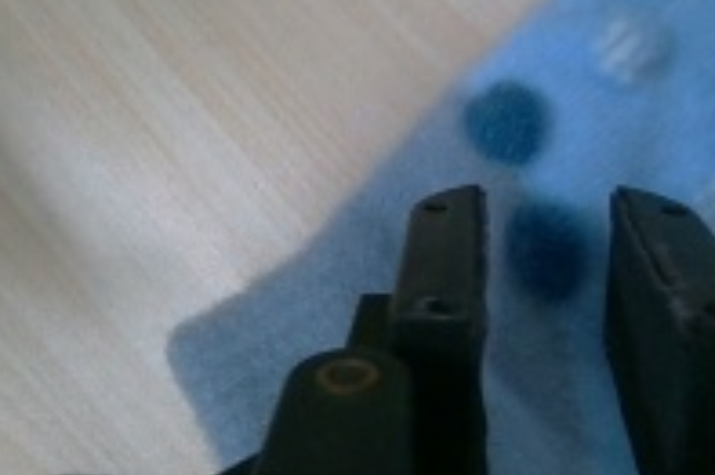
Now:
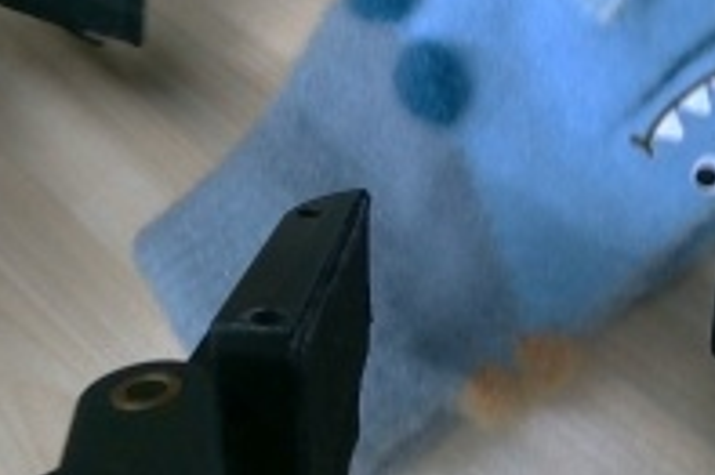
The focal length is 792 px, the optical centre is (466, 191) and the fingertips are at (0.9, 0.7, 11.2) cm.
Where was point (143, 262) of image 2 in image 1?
[172, 359]
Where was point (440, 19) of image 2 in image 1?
[568, 175]
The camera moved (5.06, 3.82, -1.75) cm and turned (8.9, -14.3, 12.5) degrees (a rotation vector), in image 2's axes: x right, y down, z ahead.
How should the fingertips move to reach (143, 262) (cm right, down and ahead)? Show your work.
Same point in image 1: (172, 359)
Lens distortion: small
With the camera's turn undone = (172, 359) rotated by (-8.9, 14.3, -12.5) degrees = (427, 519)
Shift in x = 427 - 143 = 284 px
Pixels from centre = 427 - 466 = -39 px
Depth = (focal length * move right - pixels from centre * move ahead) / shift = (792 * 5.06 - (-39) * (-1.75)) / 284 = (4007.52 - 68.25) / 284 = 3939.27 / 284 = 13.9 cm
Right of the camera = (x - centre x) * depth / focal length = (143 - 466) * 13.9 / 792 = -5.7 cm
Down from the camera = (y - centre y) * depth / focal length = (262 - 191) * 13.9 / 792 = 1.2 cm
From the fingertips = (right, down, depth) - fingertips = (-5.7, 1.2, 13.9) - (0.9, 0.7, 11.2) = (-6.6, 0.5, 2.7) cm
Would closing now pinch that exact spot? no
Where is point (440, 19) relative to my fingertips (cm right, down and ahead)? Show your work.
Same point in image 1: (568, 175)
Lens distortion: small
With the camera's turn undone = (568, 175) rotated by (-8.9, 14.3, -12.5) degrees = (788, 255)
Shift in x = 788 - 440 = 348 px
Pixels from centre = 788 - 466 = 322 px
Depth = (focal length * move right - pixels from centre * move ahead) / shift = (792 * 5.06 - 322 * (-1.75)) / 348 = (4007.52 - (-563.5)) / 348 = 4571.02 / 348 = 13.1 cm
Right of the camera = (x - centre x) * depth / focal length = (440 - 466) * 13.1 / 792 = -0.4 cm
Down from the camera = (y - centre y) * depth / focal length = (19 - 191) * 13.1 / 792 = -2.8 cm
From the fingertips = (right, down, depth) - fingertips = (-0.4, -2.8, 13.1) - (0.9, 0.7, 11.2) = (-1.3, -3.5, 1.9) cm
Would closing now pinch that exact spot? no
